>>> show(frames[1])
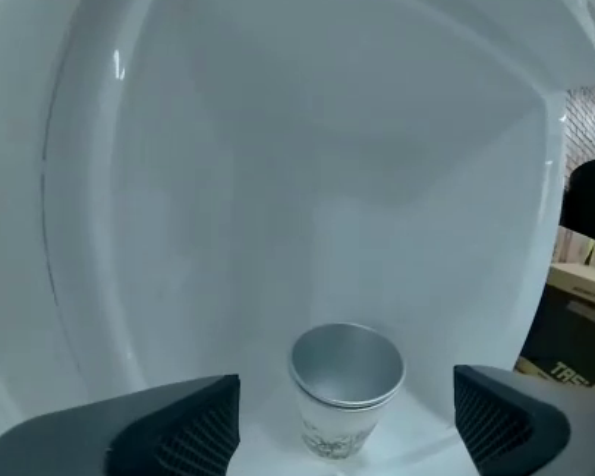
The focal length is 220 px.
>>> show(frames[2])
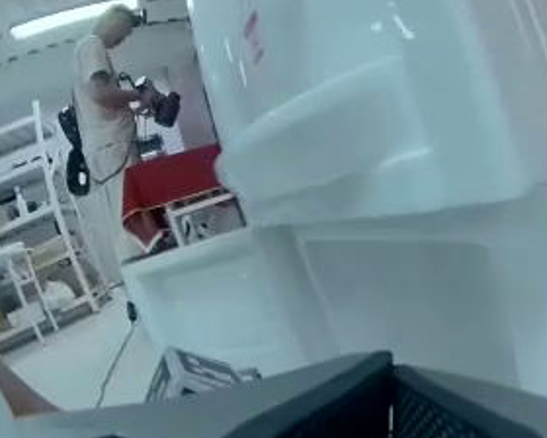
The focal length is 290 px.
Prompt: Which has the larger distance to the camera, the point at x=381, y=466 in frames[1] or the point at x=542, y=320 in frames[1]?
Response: the point at x=542, y=320 in frames[1]

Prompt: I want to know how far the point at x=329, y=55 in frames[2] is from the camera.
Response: about 6.1 inches

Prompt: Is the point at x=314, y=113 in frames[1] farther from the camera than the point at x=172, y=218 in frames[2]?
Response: no

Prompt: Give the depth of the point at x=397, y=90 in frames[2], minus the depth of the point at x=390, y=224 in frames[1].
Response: -5.8 inches

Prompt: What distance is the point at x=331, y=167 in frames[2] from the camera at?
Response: about 5.4 inches

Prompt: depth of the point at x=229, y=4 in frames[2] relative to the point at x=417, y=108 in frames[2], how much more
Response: about 6.5 inches

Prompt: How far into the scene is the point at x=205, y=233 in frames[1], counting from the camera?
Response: about 9.0 inches

